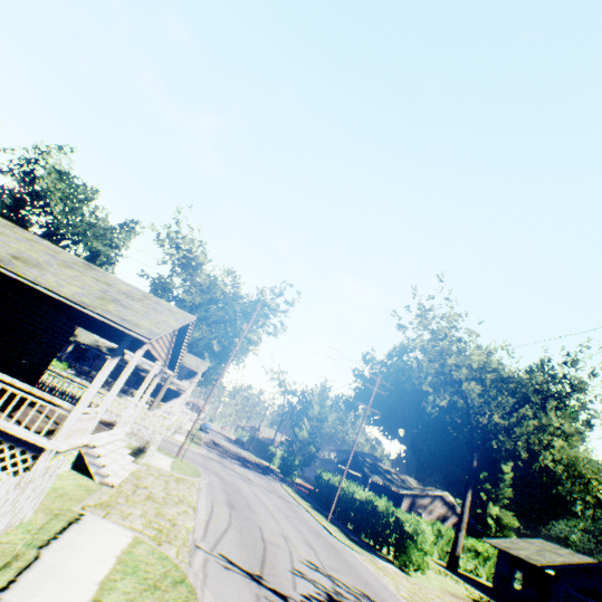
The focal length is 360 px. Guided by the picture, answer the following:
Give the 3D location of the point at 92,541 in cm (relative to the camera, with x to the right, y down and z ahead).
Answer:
(-442, 516, 798)

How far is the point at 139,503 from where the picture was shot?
39.1ft

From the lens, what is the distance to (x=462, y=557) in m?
36.6

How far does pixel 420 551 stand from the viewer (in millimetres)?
20769

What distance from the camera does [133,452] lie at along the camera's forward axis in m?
19.8

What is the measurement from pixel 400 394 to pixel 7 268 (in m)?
73.1

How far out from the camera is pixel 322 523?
24.4 meters

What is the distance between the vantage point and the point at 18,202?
7324 centimetres

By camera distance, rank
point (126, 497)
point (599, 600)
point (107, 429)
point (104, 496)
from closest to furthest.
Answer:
point (104, 496)
point (126, 497)
point (107, 429)
point (599, 600)

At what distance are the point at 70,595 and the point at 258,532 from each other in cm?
1064

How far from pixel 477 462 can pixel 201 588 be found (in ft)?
218

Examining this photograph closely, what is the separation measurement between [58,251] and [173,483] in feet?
36.7

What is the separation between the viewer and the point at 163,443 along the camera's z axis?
28264 mm

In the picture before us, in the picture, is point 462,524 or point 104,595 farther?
point 462,524

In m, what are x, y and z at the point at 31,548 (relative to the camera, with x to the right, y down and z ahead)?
(-4.76, 4.45, 6.74)

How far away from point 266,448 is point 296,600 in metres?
65.4

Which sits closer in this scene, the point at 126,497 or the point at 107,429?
the point at 126,497

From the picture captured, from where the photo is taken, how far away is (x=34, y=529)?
25.1ft

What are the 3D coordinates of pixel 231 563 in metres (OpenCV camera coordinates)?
(-1.93, 7.55, 10.43)

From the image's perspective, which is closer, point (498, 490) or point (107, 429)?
point (107, 429)

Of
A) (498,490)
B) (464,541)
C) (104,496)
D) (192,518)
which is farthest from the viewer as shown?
(498,490)

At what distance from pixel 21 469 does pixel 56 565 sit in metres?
4.16

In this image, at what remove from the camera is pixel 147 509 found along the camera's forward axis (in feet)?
38.1
